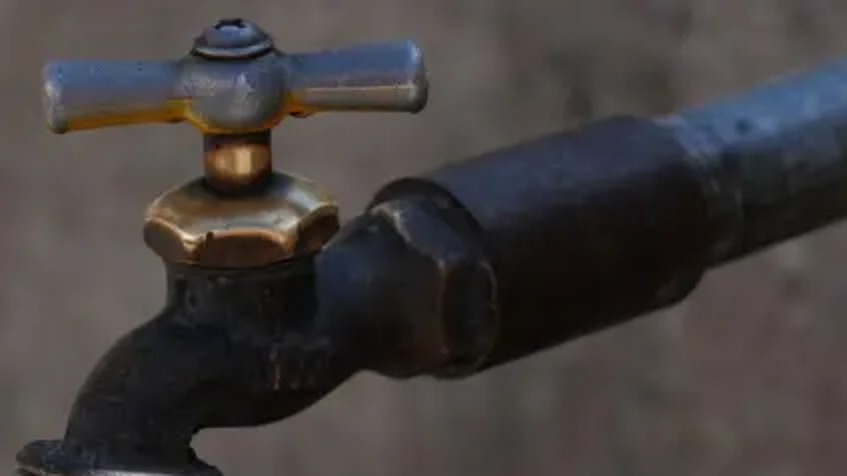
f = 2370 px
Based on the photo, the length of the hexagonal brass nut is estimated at 25 millimetres.
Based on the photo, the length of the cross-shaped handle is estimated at 48 millimetres.
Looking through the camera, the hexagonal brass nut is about 305 millimetres away.
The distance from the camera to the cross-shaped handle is 299 millimetres.
